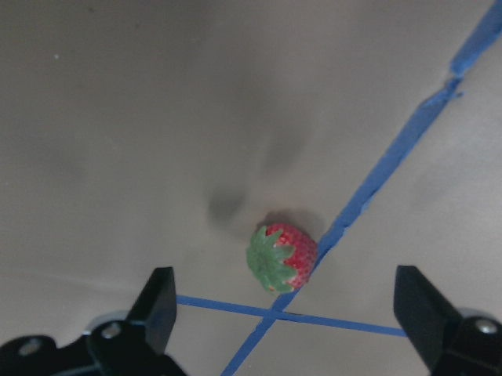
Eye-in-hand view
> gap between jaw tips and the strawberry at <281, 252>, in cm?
I'd put it at 1.0 centimetres.
